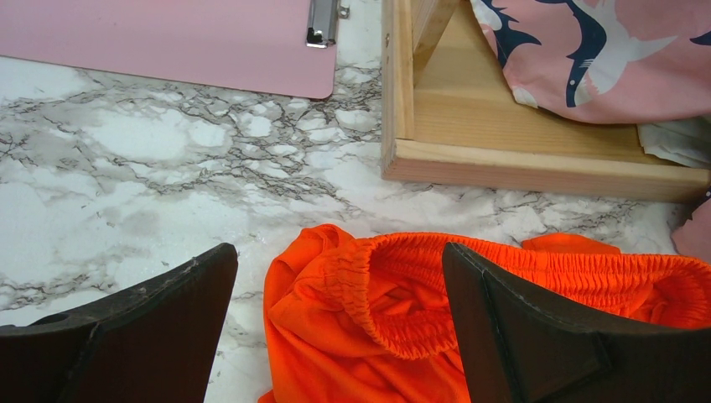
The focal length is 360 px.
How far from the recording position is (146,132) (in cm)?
30.9

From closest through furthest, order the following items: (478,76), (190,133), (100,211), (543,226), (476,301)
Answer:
(476,301) → (100,211) → (190,133) → (543,226) → (478,76)

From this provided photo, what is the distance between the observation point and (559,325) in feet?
0.22

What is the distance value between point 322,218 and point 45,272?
21.1 centimetres

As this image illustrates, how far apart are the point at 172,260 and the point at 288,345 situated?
0.12 metres

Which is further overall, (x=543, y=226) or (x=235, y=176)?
(x=543, y=226)

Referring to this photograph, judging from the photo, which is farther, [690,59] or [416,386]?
[690,59]

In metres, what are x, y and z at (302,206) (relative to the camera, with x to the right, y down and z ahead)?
(-0.049, 0.000, 0.313)

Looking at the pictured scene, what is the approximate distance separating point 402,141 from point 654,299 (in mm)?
247

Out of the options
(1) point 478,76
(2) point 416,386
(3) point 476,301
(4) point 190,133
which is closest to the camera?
(3) point 476,301

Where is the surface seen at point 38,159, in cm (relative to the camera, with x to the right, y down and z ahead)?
(-25.8, -3.7, 28.8)

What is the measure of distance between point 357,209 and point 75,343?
0.26m

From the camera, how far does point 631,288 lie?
0.890 feet

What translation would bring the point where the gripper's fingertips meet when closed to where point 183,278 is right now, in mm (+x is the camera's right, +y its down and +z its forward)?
(-42, 2, -47)

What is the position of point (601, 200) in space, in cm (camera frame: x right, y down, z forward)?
(24.8, -0.6, 36.7)

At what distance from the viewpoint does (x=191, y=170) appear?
1.004 feet

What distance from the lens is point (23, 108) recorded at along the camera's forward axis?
297mm

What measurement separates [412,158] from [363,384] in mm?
167

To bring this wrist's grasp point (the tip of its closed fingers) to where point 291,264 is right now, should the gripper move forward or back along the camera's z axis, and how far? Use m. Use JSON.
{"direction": "forward", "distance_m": 0.107}

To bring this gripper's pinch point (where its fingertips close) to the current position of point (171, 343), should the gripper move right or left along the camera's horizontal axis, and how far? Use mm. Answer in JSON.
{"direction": "left", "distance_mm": 42}

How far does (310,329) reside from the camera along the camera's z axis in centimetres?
23.6

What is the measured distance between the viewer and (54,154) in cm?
29.1

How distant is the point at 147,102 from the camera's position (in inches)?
12.43

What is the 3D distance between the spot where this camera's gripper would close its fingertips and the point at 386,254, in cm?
9.4

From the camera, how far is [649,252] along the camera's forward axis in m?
0.36

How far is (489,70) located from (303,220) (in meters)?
0.25

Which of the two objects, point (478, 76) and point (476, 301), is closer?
point (476, 301)
